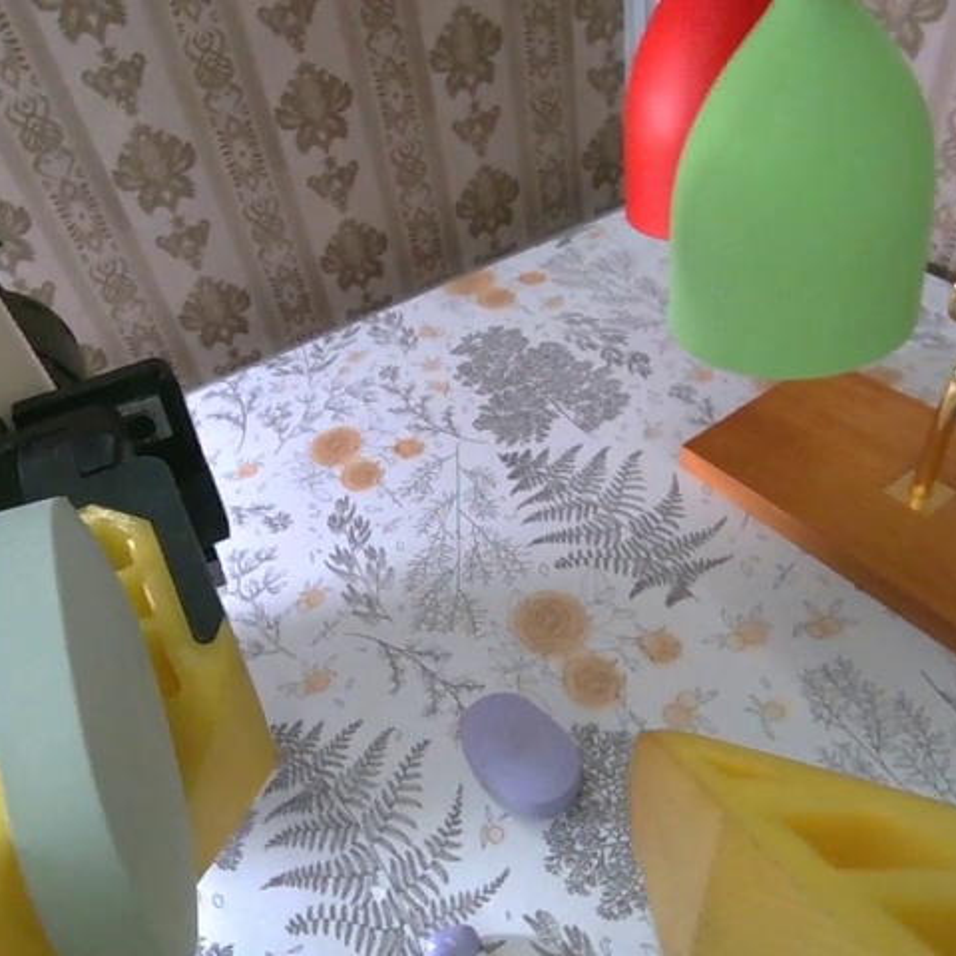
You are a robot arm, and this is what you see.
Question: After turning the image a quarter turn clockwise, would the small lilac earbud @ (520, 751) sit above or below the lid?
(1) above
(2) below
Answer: 2

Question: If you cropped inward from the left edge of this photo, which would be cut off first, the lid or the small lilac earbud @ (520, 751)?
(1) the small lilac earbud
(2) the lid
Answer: 2

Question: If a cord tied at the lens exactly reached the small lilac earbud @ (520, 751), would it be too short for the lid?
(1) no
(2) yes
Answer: 1

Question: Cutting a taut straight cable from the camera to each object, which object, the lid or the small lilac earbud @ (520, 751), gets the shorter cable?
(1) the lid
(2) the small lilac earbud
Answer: 1

